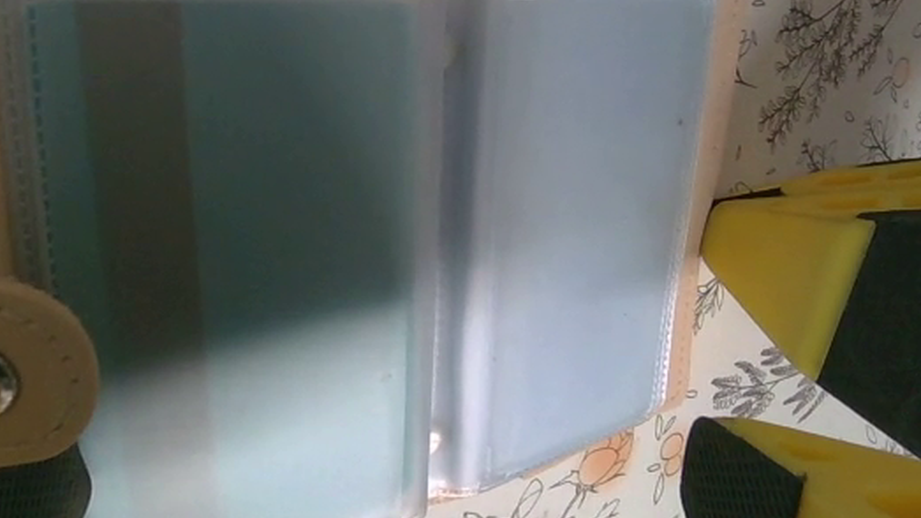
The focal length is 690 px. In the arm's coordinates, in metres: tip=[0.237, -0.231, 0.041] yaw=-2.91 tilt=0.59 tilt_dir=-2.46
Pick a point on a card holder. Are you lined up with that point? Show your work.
Card holder: at (367, 270)
Going straight down, the gripper lands at: (312, 393)
Gap right in the image ≈ 0.009 m
Gap up in the image ≈ 0.020 m
Image right, in the arm's axes = (cos(yaw), sin(yaw)) = (cos(-2.91), sin(-2.91)) = (-0.973, -0.230)
Image up, in the arm's axes = (-sin(yaw), cos(yaw)) = (0.230, -0.973)
Move = gap right × image right + gap up × image up = 0.009 × (-0.973, -0.230) + 0.020 × (0.230, -0.973) = (-0.004, -0.022) m
New position = tip + move = (0.237, -0.231) + (-0.004, -0.022) = (0.233, -0.253) m
Distance to move = √((-0.004)² + (-0.022)²) = 0.022 m
Lined up (within 0.02 m)? 0.022 ≥ 0.02, so no
